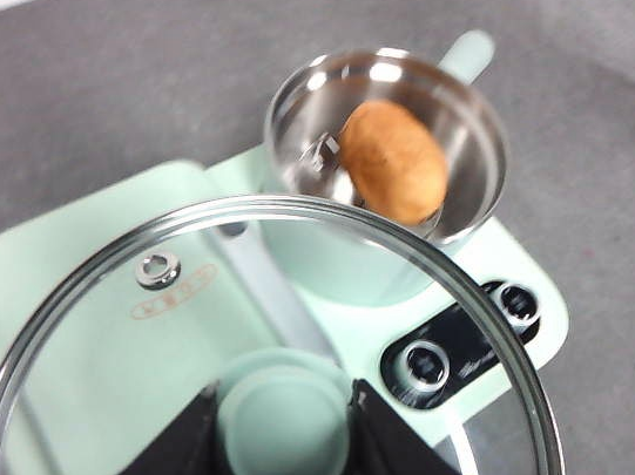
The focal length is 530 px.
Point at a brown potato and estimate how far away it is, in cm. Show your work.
Pixel: (391, 156)
Opposite edges: (360, 104), (428, 217)
Apparent span = √((428 - 360)² + (217 - 104)²) = 132 px
Physical span ≈ 8.9 cm
Depth = focal length · physical span / apparent span = 530 · 8.9 / 132 = 35.7 cm
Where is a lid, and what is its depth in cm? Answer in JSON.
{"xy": [194, 303], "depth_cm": 33.4}
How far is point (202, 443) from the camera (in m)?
0.10
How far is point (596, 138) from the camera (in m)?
0.55
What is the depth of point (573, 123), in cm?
55.9
